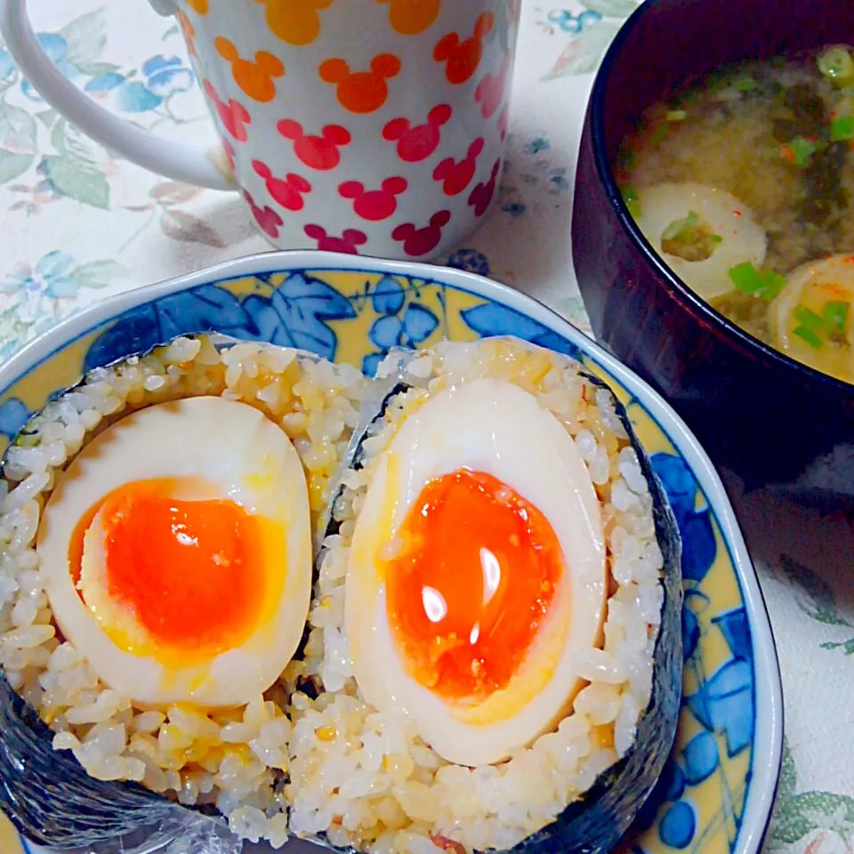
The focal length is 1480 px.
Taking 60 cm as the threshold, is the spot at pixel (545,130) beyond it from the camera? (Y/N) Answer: N
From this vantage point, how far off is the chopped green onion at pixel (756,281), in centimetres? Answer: Somewhere near 23.3 cm.
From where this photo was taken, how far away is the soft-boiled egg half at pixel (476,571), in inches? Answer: Approximately 8.2 in.
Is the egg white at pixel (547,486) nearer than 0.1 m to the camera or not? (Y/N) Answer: N
